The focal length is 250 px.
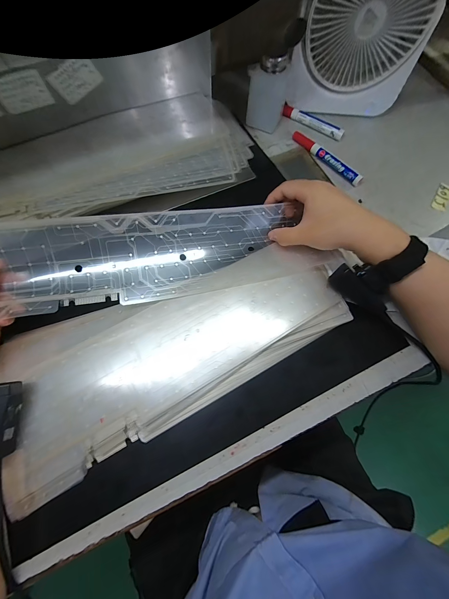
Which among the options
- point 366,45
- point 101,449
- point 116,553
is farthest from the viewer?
point 116,553

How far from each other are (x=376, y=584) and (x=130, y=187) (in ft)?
1.641

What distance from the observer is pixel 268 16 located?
467 mm

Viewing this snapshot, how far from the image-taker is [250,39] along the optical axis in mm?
503

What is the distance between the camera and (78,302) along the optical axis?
0.946ft

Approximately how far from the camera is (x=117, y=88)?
14.61 inches

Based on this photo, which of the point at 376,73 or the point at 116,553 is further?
the point at 116,553

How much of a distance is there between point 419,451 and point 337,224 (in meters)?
1.274

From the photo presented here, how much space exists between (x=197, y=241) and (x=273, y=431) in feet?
0.808

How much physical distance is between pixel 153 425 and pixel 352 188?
0.448 meters

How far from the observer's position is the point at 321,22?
0.355m

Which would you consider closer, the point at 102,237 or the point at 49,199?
the point at 102,237

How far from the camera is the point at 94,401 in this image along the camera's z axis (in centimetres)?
26.7

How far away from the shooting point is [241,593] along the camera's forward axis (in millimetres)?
279

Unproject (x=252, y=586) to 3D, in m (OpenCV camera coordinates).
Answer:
(0.032, 0.326, 0.281)

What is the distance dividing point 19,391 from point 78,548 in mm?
162

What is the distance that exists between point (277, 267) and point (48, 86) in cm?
38.8

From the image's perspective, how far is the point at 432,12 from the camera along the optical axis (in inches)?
13.01

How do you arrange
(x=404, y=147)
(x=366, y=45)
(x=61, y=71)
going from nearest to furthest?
(x=61, y=71) → (x=366, y=45) → (x=404, y=147)

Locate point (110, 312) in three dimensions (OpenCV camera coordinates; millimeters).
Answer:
(-142, 16, 309)

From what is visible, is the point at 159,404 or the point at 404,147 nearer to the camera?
the point at 159,404

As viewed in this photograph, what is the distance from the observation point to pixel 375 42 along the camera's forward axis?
0.365 m

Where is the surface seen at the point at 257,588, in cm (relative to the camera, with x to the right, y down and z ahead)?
(3.7, 32.7, 27.9)
